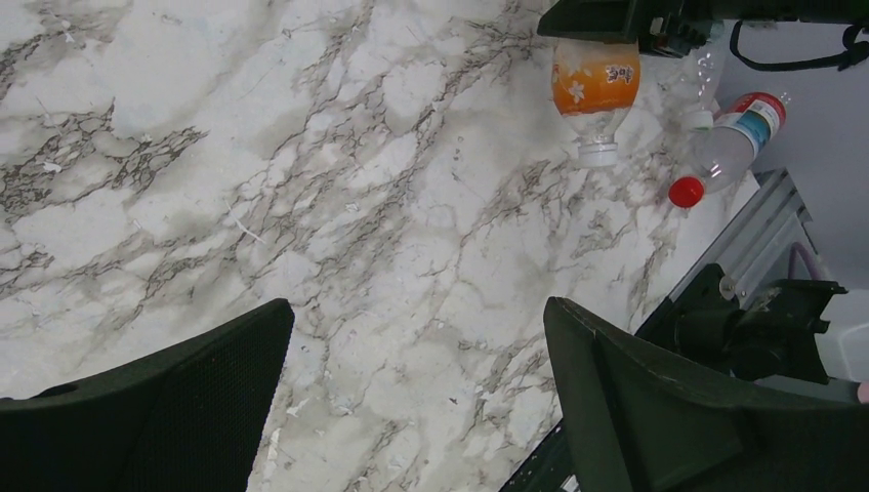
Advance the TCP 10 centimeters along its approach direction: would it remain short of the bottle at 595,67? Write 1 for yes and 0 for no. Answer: 1
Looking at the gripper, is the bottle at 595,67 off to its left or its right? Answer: right
